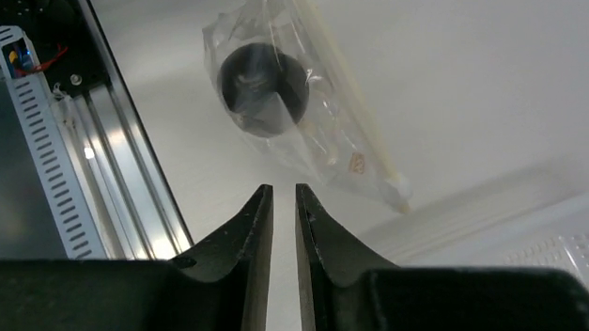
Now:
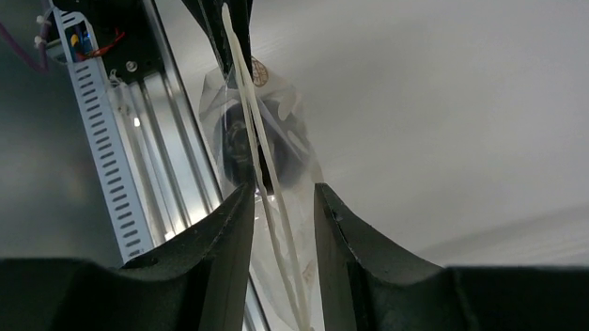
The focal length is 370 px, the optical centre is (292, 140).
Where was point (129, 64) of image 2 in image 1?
[73, 77]
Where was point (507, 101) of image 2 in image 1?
[428, 94]
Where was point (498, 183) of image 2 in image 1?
[426, 166]
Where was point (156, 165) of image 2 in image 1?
[105, 174]
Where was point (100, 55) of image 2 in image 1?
[41, 71]
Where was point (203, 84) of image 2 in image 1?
[150, 93]
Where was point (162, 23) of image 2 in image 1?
[105, 37]
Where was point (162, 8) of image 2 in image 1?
[105, 24]
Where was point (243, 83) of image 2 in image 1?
moved
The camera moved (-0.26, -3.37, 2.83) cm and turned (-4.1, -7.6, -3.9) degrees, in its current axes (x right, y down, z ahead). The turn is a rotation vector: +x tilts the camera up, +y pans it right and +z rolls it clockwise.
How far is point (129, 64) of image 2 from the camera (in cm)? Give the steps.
In image 1: (73, 77)
Lens distortion: small
Without the rotation = (73, 77) rotated by (4.1, 7.6, 3.9) degrees = (137, 42)
Disparity in y = 42 − 64 = -22 px
Pixels from centre = 42 − 140 = -98 px
Depth = (focal length × move down − pixels from centre × move ahead) / disparity = (370 × (-3.37) − (-98) × 2.83) / (-22) = (-1246.9 − (-277.34)) / (-22) = -969.56 / (-22) = 44.1 cm
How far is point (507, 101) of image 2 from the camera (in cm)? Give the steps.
In image 1: (428, 94)
Lens distortion: small
Without the rotation = (428, 94) rotated by (4.1, 7.6, 3.9) degrees = (493, 75)
Disparity in y = 75 − 101 = -26 px
Pixels from centre = 75 − 140 = -65 px
Depth = (focal length × move down − pixels from centre × move ahead) / disparity = (370 × (-3.37) − (-65) × 2.83) / (-26) = (-1246.9 − (-183.95)) / (-26) = -1062.95 / (-26) = 40.9 cm
